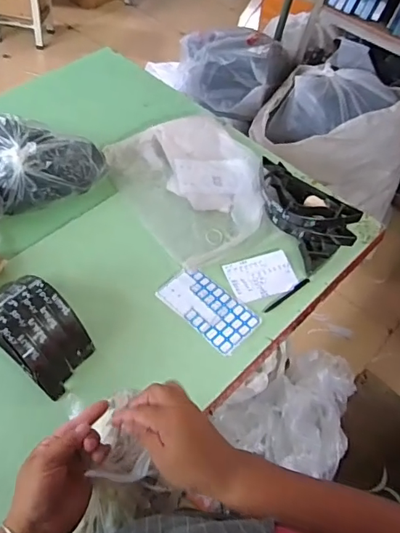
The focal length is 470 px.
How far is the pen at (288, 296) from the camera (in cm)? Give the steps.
Opposite edges: (264, 312), (309, 278)
Actual size across the view ~ 12.6 cm
Size in the image = sqrt((309 - 264)**2 + (312 - 278)**2) = 56 px
Depth = focal length * actual size / size in the image = 470 * 12.6 / 56 = 105.8 cm
